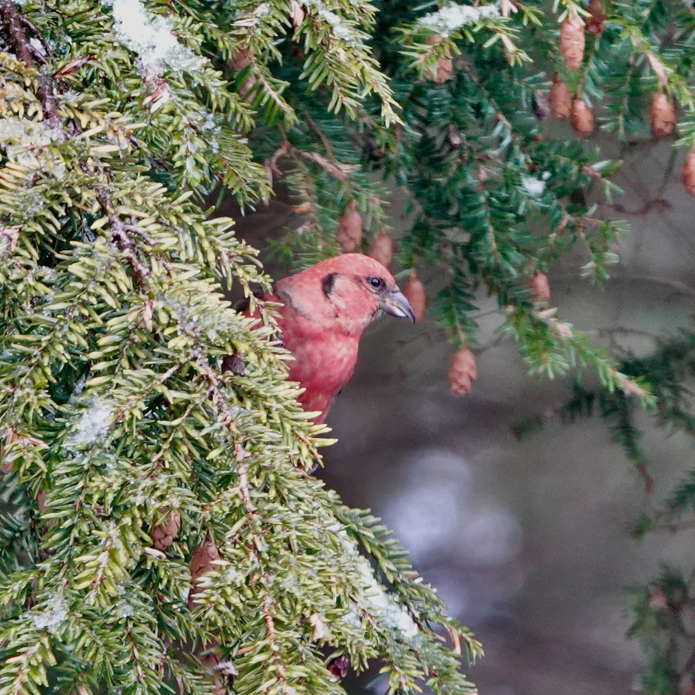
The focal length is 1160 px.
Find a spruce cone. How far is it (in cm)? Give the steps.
Pixel: (201, 566)
Edges: (188, 607), (209, 541)
Span in pixels = sqrt((209 - 188)^2 + (607 - 541)^2) = 69 px
Actual span: about 2.2 cm
Depth = focal length * actual span / span in pixels = 1160 * 2.2 / 69 = 37.0 cm
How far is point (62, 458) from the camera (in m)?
0.339
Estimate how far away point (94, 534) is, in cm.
32.8
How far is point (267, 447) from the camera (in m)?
0.339
